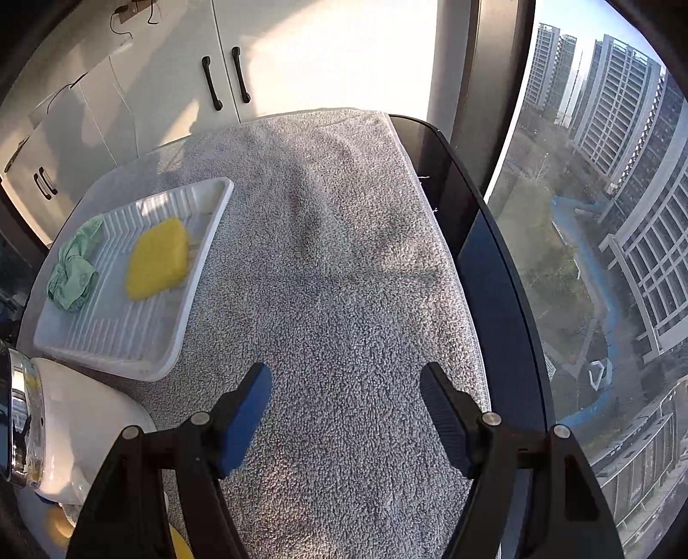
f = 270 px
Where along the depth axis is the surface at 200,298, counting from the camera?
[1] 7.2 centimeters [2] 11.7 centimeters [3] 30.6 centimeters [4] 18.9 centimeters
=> 4
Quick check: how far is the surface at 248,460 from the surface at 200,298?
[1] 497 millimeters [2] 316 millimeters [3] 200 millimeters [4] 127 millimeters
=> 4
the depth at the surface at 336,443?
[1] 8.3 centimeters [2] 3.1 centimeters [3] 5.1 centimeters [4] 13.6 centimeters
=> 4
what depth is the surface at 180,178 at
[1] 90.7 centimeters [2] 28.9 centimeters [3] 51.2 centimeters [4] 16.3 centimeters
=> 2
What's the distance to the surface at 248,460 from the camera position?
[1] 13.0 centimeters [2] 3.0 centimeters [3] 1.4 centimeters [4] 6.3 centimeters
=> 1
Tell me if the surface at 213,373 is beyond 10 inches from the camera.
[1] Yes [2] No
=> 2
